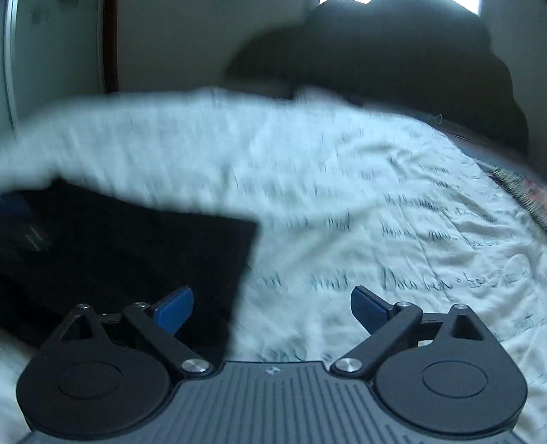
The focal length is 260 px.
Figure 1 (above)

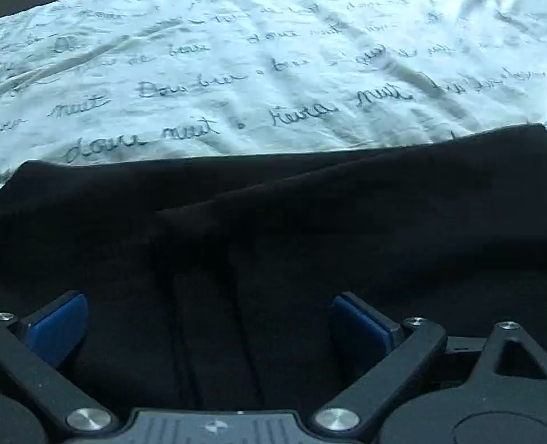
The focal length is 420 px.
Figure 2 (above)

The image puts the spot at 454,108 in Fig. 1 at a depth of 1156 millimeters.
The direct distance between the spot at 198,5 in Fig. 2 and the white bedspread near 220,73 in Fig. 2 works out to 172 millimeters.
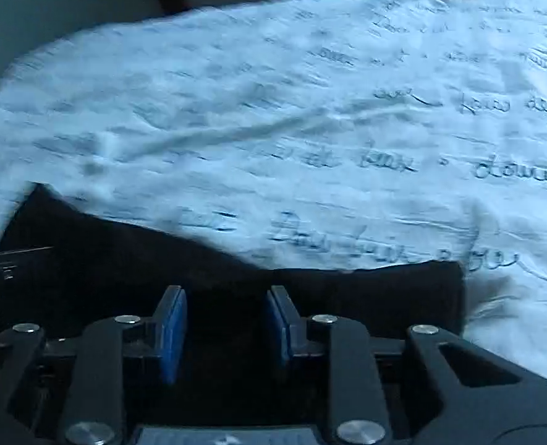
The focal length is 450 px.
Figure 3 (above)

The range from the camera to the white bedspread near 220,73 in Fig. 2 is 287 millimeters.
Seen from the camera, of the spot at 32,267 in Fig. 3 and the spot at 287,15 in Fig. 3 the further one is the spot at 287,15 in Fig. 3.
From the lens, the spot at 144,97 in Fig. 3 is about 398 millimeters away.
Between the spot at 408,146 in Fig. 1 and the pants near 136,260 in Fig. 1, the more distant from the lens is the spot at 408,146 in Fig. 1.
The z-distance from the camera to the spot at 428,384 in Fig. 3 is 73 millimeters.
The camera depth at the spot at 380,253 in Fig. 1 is 223 millimeters.
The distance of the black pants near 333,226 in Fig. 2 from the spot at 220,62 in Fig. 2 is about 188 millimeters.
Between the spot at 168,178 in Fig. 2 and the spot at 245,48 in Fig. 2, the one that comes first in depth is the spot at 168,178 in Fig. 2.
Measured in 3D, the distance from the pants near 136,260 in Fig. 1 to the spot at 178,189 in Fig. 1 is 99 millimeters.
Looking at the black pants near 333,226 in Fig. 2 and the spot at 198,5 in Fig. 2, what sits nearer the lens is the black pants near 333,226 in Fig. 2.
